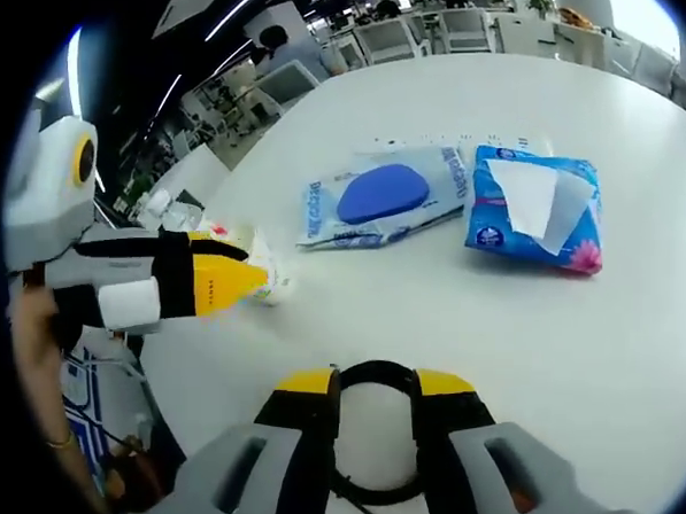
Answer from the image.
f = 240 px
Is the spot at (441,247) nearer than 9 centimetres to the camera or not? no
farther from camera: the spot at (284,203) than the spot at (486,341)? yes
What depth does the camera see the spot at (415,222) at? approximately 18.2 centimetres
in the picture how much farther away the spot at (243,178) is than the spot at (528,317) approximately 30.8 centimetres
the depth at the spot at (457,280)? approximately 14.5 centimetres
